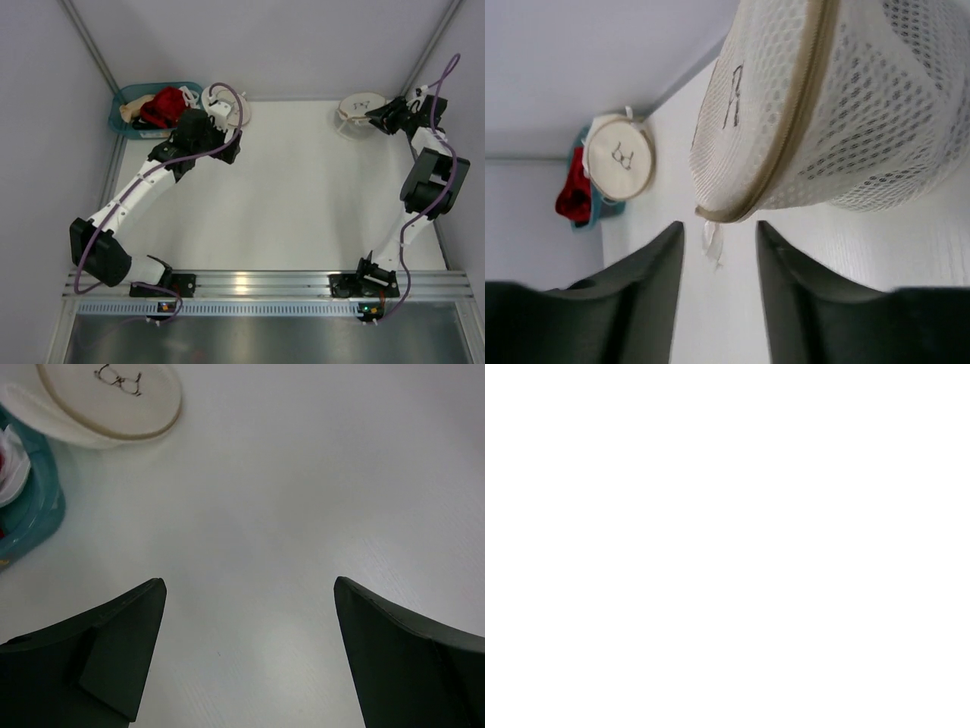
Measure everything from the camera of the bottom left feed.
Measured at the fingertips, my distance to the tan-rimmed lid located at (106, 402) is 12.9 in.
